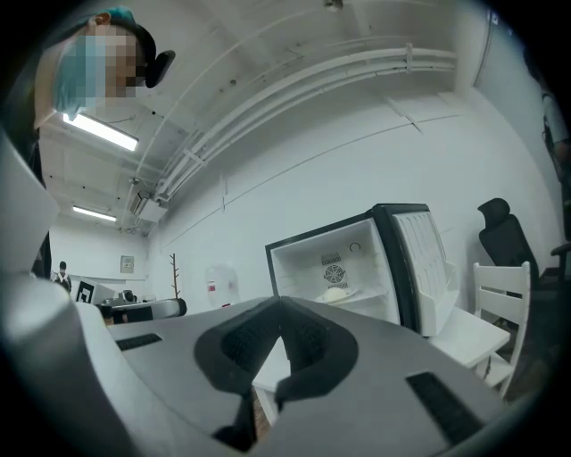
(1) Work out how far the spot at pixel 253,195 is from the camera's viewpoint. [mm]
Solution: 1504 mm
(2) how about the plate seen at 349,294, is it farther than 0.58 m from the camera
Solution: no
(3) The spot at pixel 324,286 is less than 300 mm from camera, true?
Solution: no
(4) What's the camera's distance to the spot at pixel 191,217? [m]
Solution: 2.069 m
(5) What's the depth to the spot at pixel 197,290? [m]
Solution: 1.642 m
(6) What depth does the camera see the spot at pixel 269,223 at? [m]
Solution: 1.341 m
